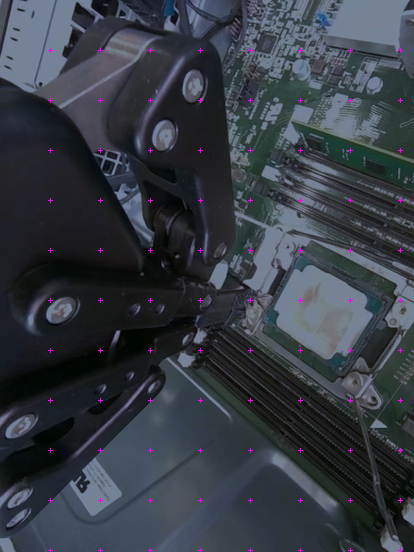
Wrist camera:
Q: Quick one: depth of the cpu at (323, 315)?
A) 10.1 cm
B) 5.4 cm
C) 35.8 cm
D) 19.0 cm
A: D)
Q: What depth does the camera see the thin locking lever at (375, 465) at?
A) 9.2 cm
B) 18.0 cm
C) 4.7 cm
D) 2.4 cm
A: B)
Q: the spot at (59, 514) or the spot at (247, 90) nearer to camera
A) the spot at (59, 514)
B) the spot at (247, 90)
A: A)
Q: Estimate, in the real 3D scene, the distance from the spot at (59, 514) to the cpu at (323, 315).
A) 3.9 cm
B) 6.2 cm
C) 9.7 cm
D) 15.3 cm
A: D)
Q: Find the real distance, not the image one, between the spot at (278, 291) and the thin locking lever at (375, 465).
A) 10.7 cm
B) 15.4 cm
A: A)
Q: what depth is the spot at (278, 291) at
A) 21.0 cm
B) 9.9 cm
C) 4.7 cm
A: A)
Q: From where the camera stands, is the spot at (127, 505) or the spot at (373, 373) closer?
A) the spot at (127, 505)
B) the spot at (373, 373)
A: A)
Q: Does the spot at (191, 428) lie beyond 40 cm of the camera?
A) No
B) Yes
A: A)
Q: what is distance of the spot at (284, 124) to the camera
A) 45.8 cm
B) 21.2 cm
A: B)
